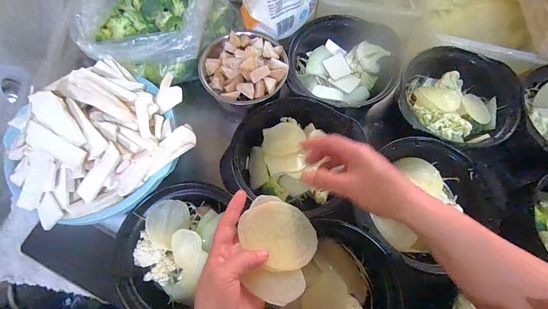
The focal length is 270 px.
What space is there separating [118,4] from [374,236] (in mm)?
561

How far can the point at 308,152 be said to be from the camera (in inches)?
12.97

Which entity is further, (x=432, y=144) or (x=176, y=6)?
(x=176, y=6)

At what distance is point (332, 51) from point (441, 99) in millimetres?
204

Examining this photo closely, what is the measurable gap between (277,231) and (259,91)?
0.214m

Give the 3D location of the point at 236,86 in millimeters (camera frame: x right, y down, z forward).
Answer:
(-57, -103, 407)

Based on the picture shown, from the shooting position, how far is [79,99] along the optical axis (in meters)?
0.348

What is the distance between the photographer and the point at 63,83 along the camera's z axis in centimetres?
35.4

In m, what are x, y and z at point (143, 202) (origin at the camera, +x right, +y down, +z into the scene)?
(-0.172, 0.063, 0.356)

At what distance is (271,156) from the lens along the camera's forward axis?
410 millimetres

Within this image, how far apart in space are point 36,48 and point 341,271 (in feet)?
2.172

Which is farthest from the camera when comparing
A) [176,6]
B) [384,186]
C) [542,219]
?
[176,6]

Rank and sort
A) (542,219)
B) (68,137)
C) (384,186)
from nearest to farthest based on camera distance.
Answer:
(384,186)
(68,137)
(542,219)

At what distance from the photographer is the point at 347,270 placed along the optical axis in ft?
1.238

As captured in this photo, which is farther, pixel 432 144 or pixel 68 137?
pixel 432 144

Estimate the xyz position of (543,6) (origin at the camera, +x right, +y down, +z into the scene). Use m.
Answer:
(0.414, -0.227, 0.415)

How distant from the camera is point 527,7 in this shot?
0.445 meters

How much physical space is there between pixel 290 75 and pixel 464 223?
0.303m

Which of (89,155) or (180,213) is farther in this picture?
(180,213)

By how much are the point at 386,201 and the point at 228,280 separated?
0.158 metres

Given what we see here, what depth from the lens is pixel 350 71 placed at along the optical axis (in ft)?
1.571

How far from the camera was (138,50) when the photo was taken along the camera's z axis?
39.9cm

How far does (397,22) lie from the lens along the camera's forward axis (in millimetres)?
482
